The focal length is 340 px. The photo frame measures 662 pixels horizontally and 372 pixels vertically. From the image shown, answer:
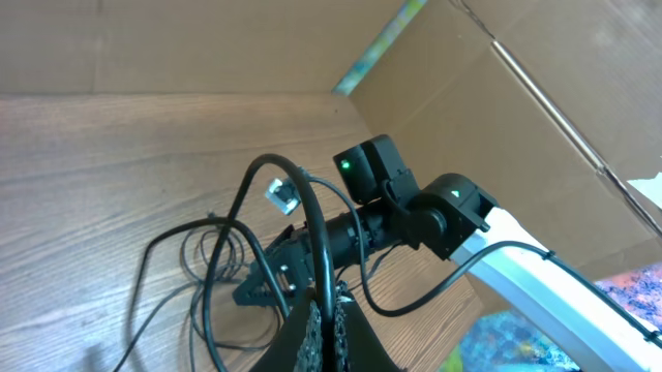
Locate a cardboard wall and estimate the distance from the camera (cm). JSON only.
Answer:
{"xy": [538, 115], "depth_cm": 80.1}

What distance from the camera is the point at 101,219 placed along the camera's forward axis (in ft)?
1.74

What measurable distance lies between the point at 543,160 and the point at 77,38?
0.98 meters

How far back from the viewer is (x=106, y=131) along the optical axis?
60.9 cm

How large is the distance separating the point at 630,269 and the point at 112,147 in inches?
43.23

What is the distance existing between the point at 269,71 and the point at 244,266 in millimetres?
500

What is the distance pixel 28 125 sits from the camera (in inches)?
21.35

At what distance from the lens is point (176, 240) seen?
1.892 feet

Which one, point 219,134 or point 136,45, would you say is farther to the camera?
point 219,134

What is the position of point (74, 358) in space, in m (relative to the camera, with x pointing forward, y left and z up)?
(0.427, 0.330, -0.221)

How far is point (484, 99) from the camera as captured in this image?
875mm

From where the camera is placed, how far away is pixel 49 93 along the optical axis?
1.929 ft

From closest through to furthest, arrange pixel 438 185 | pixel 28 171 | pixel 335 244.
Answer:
1. pixel 438 185
2. pixel 335 244
3. pixel 28 171

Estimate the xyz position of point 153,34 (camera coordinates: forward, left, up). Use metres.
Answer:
(0.600, 0.322, 0.274)

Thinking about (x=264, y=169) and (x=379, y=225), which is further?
(x=264, y=169)

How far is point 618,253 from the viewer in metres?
0.75

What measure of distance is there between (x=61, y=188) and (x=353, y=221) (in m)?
0.47

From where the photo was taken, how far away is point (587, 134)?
747 millimetres
